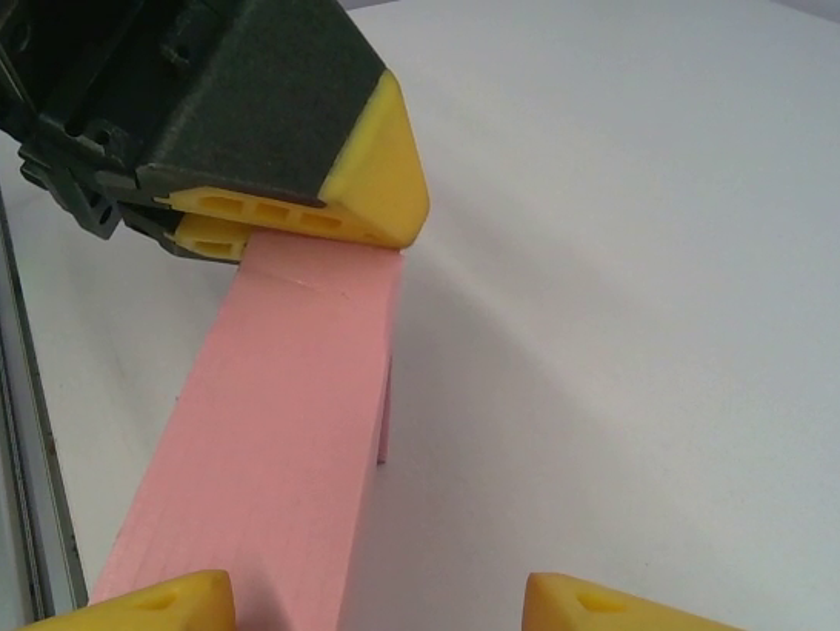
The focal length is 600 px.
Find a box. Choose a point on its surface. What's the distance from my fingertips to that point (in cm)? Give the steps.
Where the fingertips would meet: pixel (386, 597), depth ≈ 9.4 cm
Box: pixel (286, 445), depth ≈ 11.8 cm
Ahead = object depth − fingertip depth = 11.8 − 9.4 = 2.4 cm
Right of the fingertips ≈ -1.9 cm
Down from the fingertips ≈ -2.1 cm
Straight-line distance = √(ahead² + right² + down²) = √(2.4² + (-1.9)² + (-2.1)²) = 3.7 cm
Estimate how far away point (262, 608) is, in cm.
9.8
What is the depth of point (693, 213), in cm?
33.6
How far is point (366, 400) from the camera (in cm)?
12.5
